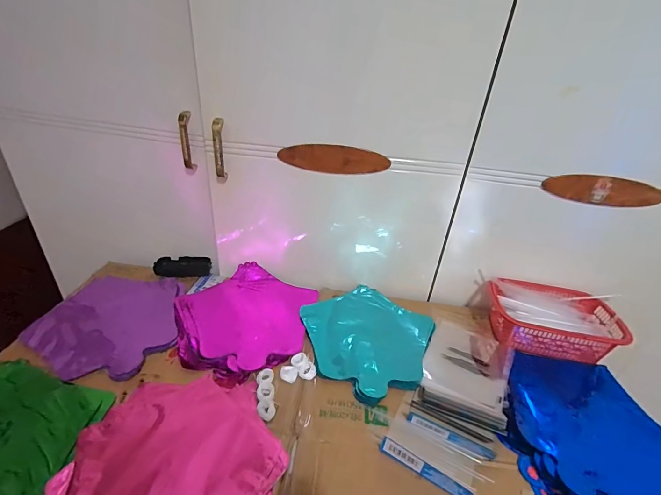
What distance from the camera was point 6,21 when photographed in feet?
2.35

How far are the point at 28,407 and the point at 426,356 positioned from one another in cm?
57.6

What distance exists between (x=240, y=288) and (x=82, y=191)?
603mm

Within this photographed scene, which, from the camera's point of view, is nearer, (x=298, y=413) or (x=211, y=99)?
(x=298, y=413)

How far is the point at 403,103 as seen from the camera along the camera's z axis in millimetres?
707

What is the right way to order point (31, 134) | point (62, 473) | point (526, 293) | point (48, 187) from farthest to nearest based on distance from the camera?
point (48, 187)
point (31, 134)
point (526, 293)
point (62, 473)

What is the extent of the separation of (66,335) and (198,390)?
255 millimetres

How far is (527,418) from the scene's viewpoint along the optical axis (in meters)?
0.51

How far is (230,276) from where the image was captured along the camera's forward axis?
0.77 meters

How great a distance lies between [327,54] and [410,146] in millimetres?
238

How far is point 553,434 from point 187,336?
56.6 cm

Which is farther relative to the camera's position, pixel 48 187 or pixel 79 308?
pixel 48 187

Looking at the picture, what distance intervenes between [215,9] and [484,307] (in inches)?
28.92

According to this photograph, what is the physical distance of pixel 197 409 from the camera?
482mm

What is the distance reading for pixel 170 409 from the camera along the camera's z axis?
480mm

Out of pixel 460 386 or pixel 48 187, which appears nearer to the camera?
pixel 460 386

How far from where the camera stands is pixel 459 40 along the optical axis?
0.66m

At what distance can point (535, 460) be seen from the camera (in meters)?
0.47

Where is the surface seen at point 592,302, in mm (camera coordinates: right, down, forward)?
(503, 106, 682)

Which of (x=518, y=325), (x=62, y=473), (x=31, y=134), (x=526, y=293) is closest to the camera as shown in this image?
(x=62, y=473)

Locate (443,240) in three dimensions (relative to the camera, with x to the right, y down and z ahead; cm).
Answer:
(22.1, -1.3, 69.6)

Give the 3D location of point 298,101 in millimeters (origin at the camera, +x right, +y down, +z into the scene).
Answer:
(-59, -272, 660)

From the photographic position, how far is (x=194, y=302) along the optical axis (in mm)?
673
